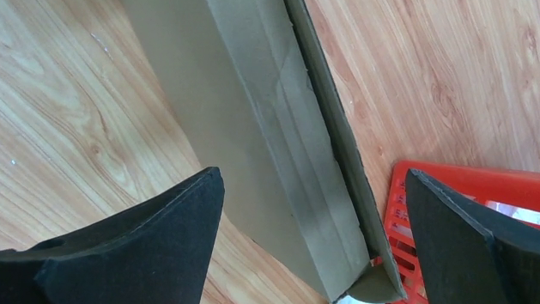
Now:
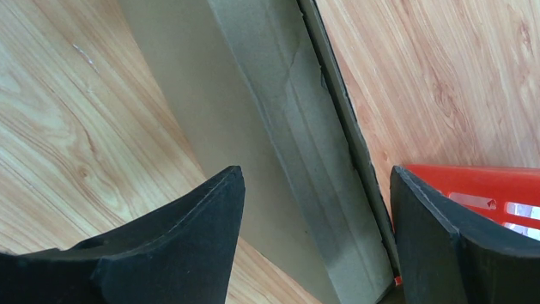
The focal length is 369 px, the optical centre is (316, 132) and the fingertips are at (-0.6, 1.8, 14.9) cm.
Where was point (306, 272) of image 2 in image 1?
[291, 253]
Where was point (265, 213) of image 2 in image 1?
[257, 197]
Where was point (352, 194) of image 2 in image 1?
[333, 183]
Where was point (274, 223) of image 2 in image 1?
[263, 207]
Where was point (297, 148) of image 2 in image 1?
[285, 141]
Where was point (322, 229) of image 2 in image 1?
[305, 213]
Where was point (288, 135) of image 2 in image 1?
[278, 129]
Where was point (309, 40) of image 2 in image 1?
[298, 47]
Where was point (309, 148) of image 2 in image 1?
[295, 141]
